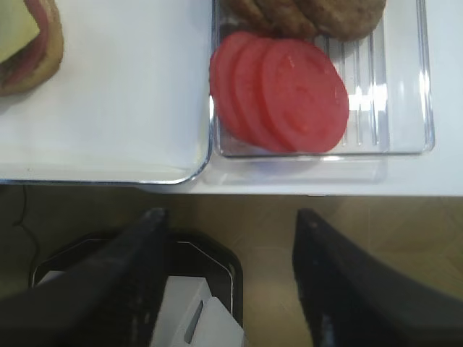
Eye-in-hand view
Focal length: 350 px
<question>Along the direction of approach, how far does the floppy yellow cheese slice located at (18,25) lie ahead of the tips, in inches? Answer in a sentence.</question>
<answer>Moving straight along its axis, the tool tip reaches the level of the floppy yellow cheese slice located at (18,25) after 5.8 in.</answer>
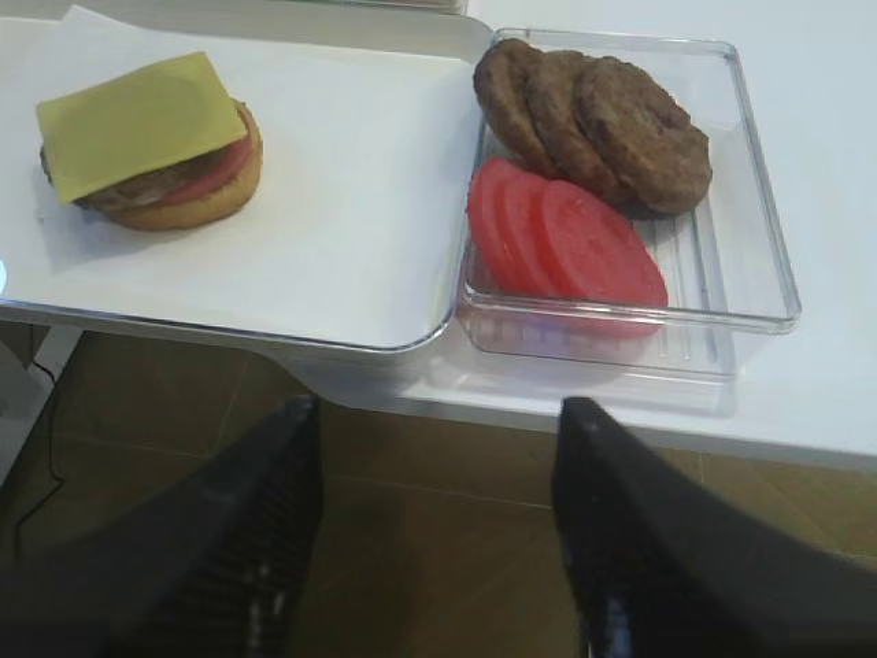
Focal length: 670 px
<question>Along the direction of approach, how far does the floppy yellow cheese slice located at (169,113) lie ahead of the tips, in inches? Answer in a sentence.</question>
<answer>Moving straight along its axis, the tool tip reaches the level of the floppy yellow cheese slice located at (169,113) after 9.8 in.</answer>
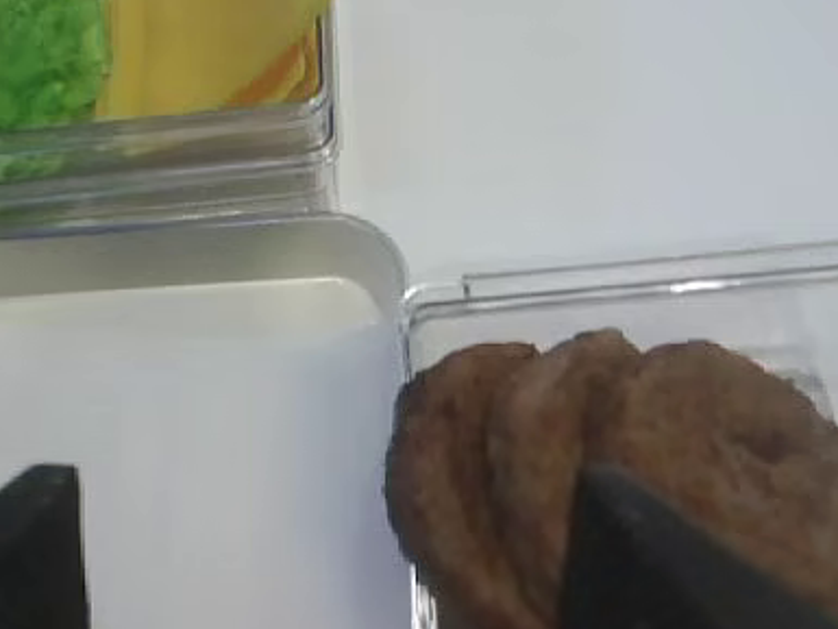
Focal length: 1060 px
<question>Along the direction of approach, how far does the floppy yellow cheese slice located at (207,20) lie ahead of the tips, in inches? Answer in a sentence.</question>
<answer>Moving straight along its axis, the tool tip reaches the level of the floppy yellow cheese slice located at (207,20) after 11.3 in.</answer>
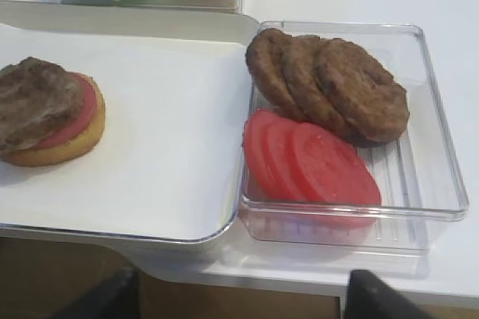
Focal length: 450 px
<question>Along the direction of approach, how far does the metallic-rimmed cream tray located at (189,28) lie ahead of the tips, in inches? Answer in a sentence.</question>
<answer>Moving straight along its axis, the tool tip reaches the level of the metallic-rimmed cream tray located at (189,28) after 14.3 in.</answer>
